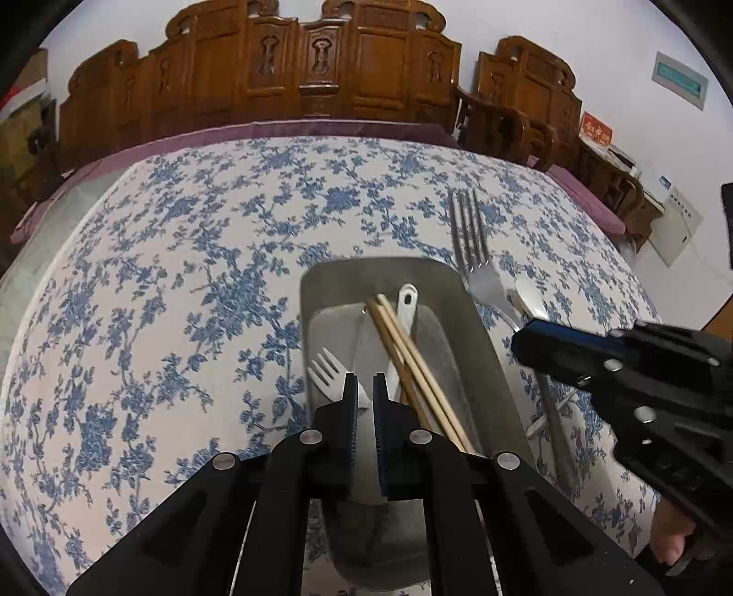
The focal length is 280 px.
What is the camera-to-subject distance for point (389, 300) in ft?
0.790

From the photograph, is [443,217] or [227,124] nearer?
[443,217]

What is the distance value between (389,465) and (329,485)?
18 mm

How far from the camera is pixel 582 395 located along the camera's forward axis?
0.214 metres

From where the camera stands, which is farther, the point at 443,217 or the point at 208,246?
the point at 443,217

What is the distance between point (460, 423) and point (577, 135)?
5.769 feet

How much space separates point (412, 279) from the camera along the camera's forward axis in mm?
229

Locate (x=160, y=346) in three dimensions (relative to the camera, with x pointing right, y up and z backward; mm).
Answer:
(-178, -30, -195)

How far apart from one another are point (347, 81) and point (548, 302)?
3.708 feet

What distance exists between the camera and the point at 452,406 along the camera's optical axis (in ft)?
0.653

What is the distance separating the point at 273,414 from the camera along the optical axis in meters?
0.181

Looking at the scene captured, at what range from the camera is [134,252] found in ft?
0.838

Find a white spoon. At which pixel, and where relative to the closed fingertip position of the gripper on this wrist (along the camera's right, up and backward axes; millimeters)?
[407, 303], offset (35, 42, -104)

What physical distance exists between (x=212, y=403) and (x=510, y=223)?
0.441 m

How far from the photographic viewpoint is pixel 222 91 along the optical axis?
78.4 cm

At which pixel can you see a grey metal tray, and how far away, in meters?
(486, 349), 0.180 meters

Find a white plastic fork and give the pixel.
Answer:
[323,372]

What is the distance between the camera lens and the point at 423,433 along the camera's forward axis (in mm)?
80

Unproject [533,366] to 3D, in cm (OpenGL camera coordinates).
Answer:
(7.4, -2.4, -10.8)
